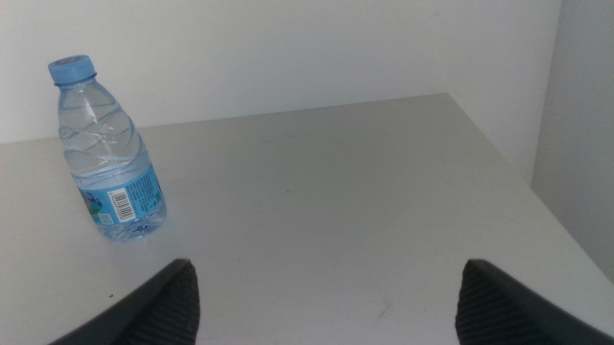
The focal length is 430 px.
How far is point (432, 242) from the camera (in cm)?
35.8
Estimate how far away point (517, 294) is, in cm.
9.3
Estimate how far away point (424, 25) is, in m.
0.572
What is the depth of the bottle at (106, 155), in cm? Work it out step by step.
Actual size ≈ 16.3 cm
Endpoints: (66, 58), (140, 236)
Size in pixels = √((140 − 66)² + (236 − 58)²) = 193 px
Depth = focal length × actual size ÷ size in pixels = 430 × 16.3 ÷ 193 = 36.3 cm
